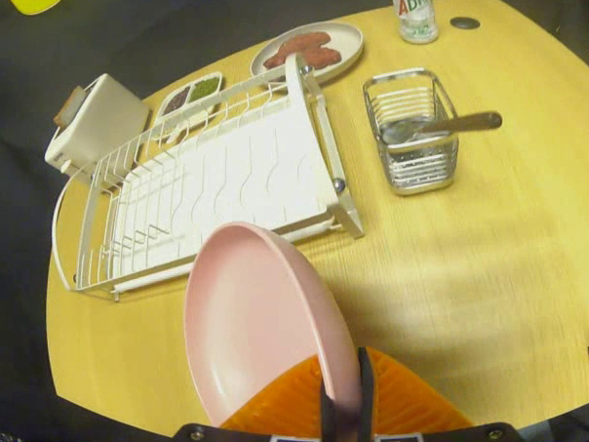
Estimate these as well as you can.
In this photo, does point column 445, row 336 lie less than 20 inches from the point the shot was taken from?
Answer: Yes
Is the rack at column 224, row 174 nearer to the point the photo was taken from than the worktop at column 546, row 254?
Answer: No
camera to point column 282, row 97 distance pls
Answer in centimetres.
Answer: 47.0
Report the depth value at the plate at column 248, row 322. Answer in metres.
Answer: 0.224
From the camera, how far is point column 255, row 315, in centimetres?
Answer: 21.9
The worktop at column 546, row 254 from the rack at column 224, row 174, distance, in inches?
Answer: 16.0
